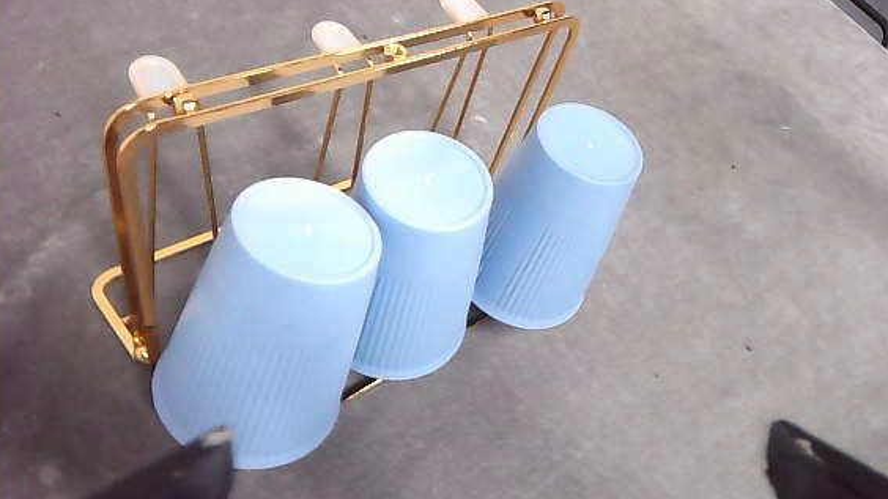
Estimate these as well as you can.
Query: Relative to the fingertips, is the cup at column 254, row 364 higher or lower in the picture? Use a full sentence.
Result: The cup at column 254, row 364 is higher in the picture.
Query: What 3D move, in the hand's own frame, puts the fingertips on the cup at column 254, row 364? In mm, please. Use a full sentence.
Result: The hand-frame displacement from the fingertips to the cup at column 254, row 364 is 94 mm to the left, 56 mm down and 136 mm forward.
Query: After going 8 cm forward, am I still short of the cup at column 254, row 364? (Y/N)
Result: Y
